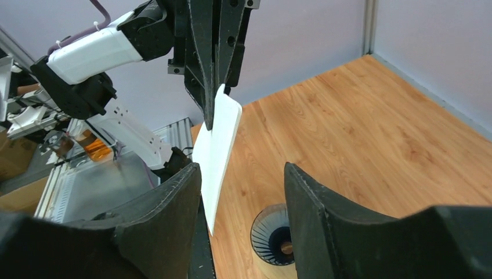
**Question:** In the direction the fingers point, how far is the dripper at (x=268, y=232) ahead of the jaws in mm? Roughly is fine. Tell me briefly.
**Answer:** Estimated 68 millimetres.

**Question:** how far is the dripper at (x=268, y=232) off the gripper centerline, left or right in mm? Roughly is fine. Answer in a sentence.
**Answer:** It's 49 millimetres right.

